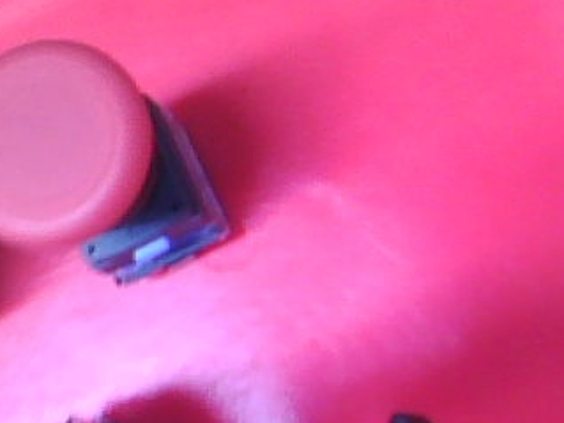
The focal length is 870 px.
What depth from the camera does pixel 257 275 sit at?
222 millimetres

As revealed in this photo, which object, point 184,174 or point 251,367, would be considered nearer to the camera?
point 184,174

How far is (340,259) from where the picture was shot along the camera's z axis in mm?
220

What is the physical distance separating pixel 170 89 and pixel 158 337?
0.216 feet

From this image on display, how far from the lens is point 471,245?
0.22m

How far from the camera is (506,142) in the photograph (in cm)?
22.1

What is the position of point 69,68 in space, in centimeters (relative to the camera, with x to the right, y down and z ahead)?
(-3.8, -2.6, 15.8)

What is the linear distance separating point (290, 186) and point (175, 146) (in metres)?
0.04

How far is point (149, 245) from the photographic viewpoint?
193 millimetres

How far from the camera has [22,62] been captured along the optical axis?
159 mm

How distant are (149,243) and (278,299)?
43mm

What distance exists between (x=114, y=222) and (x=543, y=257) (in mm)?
110

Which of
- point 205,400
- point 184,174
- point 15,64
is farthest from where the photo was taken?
point 205,400

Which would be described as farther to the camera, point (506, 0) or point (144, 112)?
point (506, 0)

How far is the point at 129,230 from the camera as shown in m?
0.19

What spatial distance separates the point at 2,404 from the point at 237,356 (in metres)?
0.06

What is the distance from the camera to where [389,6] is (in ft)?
0.76

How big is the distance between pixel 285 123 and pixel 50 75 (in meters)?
0.08

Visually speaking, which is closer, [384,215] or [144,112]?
[144,112]

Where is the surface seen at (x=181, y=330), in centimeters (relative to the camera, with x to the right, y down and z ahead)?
(-2.6, 3.0, 22.2)

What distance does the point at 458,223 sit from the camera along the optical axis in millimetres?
219

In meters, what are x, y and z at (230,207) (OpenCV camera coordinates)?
(-0.013, -0.001, 0.226)

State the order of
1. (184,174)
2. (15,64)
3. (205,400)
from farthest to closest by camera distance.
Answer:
(205,400) > (184,174) > (15,64)
